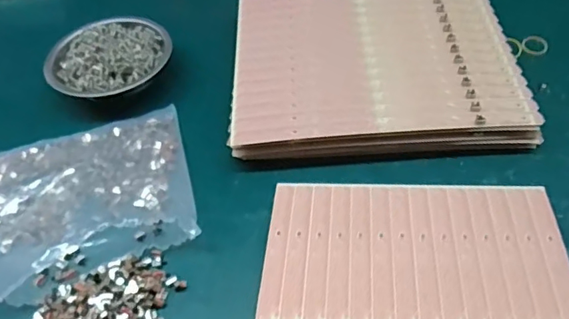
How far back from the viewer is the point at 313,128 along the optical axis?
1.539 ft

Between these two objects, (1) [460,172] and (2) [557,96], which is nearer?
(1) [460,172]

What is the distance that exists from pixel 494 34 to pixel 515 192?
18.8 cm

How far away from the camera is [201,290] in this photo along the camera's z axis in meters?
0.418

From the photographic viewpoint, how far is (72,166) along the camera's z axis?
0.510m

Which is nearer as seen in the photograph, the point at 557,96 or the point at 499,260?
the point at 499,260

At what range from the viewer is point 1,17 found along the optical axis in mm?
714

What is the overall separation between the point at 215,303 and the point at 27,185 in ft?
0.717

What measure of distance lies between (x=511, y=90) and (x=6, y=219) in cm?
47.0

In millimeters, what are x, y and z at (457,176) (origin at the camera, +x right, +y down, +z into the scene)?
(160, 16, 463)

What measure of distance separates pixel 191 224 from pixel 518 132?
303mm

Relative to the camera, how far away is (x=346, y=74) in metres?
0.511

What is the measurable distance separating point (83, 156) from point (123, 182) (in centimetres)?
5.7

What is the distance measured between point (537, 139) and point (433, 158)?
3.87 inches

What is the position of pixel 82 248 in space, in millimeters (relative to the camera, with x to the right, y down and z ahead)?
(-170, 76, 451)

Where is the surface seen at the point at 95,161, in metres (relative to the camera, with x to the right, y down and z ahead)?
(-0.181, 0.002, 0.514)

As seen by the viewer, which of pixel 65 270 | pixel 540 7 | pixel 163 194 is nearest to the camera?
pixel 65 270

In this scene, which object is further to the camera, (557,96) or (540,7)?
(540,7)

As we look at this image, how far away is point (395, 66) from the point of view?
20.14 inches

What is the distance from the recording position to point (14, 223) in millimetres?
465

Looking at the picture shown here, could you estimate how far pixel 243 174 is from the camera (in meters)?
0.490

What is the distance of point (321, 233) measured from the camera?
0.431m

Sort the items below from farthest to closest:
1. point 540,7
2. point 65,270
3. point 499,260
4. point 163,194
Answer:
point 540,7, point 163,194, point 65,270, point 499,260
